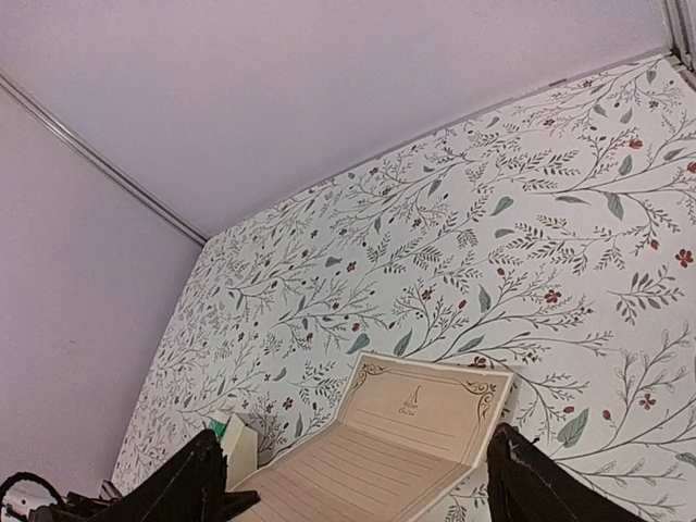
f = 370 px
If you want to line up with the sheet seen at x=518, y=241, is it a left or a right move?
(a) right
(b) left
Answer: a
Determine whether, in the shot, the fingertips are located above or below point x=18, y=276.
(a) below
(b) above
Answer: a
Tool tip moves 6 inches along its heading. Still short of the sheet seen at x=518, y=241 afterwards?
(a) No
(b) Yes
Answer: b
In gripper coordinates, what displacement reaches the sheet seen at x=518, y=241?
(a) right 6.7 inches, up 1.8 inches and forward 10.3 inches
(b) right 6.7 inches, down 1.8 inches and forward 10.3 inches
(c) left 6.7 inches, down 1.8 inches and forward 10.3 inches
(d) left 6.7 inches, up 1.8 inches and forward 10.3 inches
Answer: b
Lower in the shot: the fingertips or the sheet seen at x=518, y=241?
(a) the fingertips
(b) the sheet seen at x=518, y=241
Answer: a
